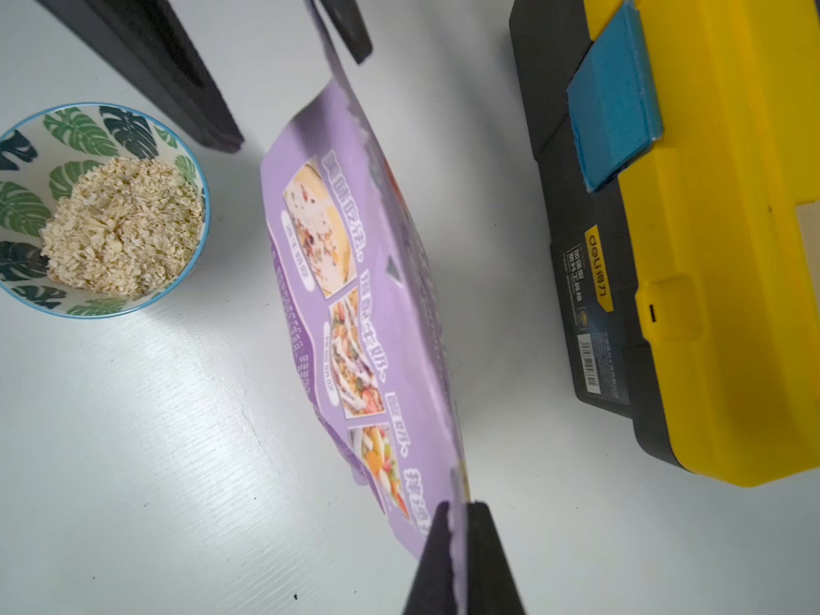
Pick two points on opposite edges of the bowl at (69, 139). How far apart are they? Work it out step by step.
Real size ≈ 12.3 cm
Edge pixels: (88, 102), (88, 317)
Apparent size = 317 - 102 = 215 px
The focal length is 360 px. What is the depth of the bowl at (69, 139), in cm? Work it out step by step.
Distance = focal length × real size / apparent size = 360 × 12.3 / 215 = 20.6 cm
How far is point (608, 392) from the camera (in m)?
0.25
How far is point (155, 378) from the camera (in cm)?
25.6
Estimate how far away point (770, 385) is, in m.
0.14
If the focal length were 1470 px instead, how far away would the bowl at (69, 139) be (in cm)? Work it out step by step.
Distance = focal length × real size / apparent size = 1470 × 12.3 / 215 = 84.1 cm
